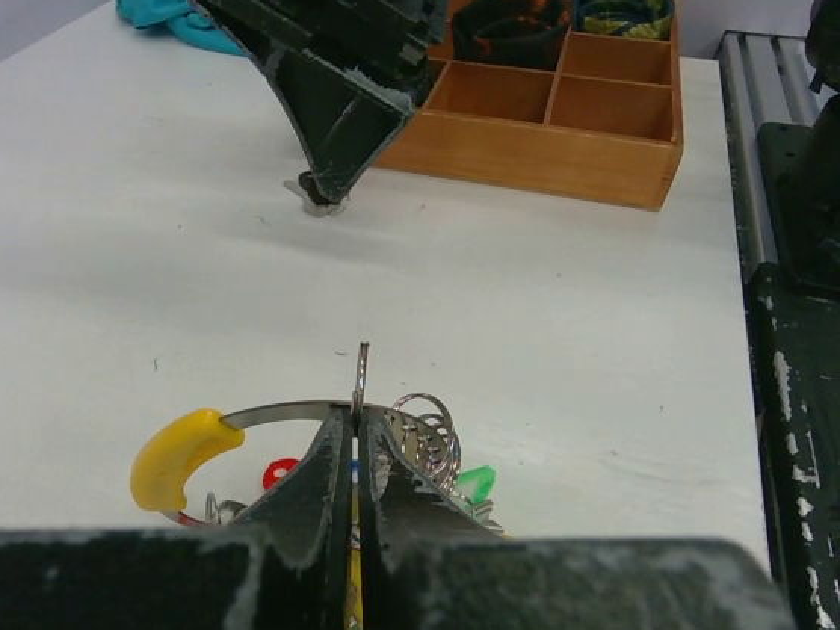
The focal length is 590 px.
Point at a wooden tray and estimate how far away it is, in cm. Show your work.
Pixel: (620, 83)
Endpoints: (433, 74), (681, 114)
Apparent span = √((681 − 433)² + (114 − 74)²) = 251 px
True span ≈ 17.6 cm
Depth = focal length × true span / apparent span = 590 × 17.6 / 251 = 41.4 cm
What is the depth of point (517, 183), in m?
0.422
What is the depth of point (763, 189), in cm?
41.5
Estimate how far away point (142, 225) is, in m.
0.411
